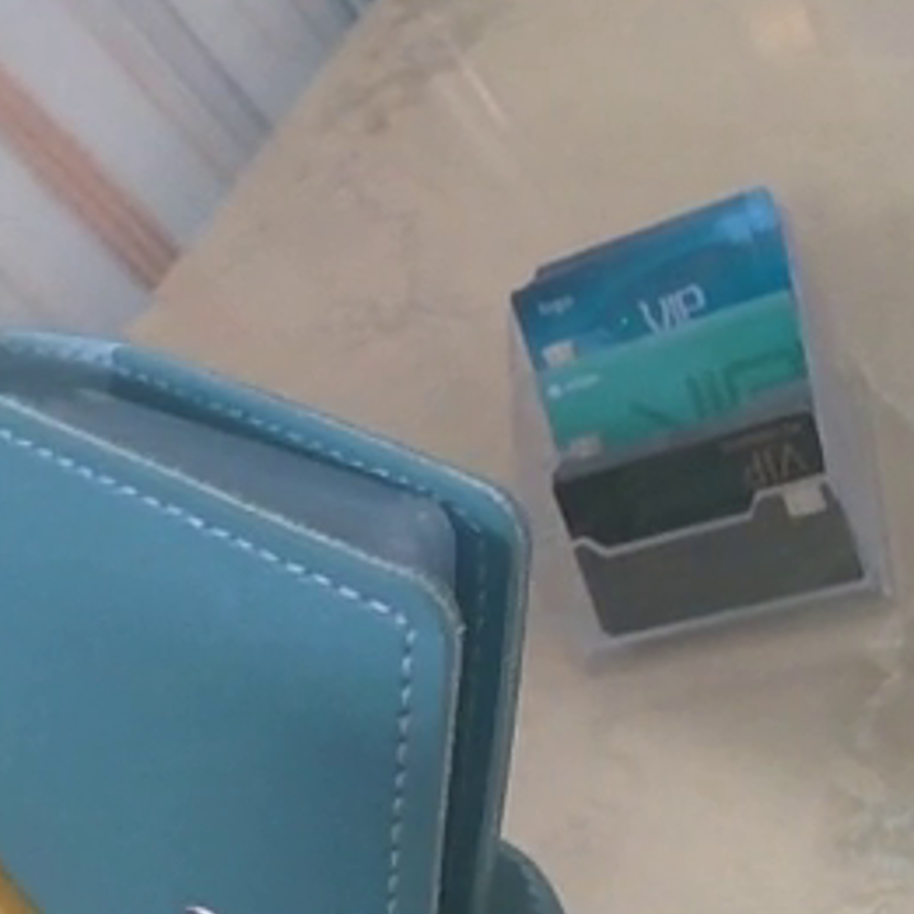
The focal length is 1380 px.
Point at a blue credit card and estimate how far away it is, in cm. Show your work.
Location: (702, 264)
Edge pixels: (518, 324), (781, 236)
Apparent size = sqrt((781 - 518)^2 + (324 - 236)^2) = 277 px
Physical size ≈ 9.3 cm
Distance = focal length * physical size / apparent size = 1380 * 9.3 / 277 = 46.3 cm
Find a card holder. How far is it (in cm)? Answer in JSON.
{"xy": [225, 614], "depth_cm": 12.6}
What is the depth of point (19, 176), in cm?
78.5
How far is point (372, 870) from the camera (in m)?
0.12
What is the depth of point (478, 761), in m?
0.13
